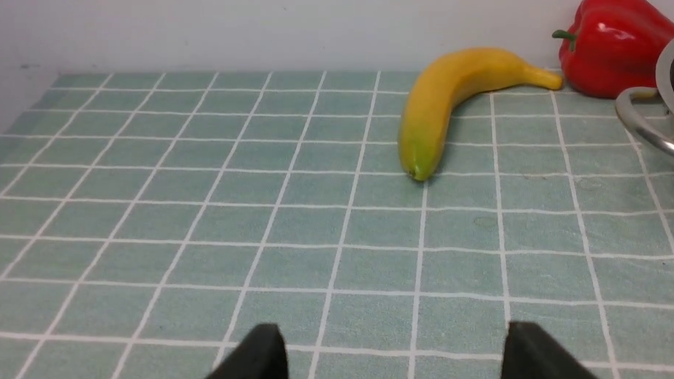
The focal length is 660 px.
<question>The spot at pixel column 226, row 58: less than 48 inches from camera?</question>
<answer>yes</answer>
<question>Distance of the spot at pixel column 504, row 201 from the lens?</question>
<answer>16.5 inches</answer>
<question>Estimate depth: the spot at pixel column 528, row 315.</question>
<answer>13.1 inches</answer>
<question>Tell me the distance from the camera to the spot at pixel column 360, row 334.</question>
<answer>13.1 inches</answer>
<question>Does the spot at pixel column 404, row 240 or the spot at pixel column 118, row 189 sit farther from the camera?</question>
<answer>the spot at pixel column 118, row 189</answer>
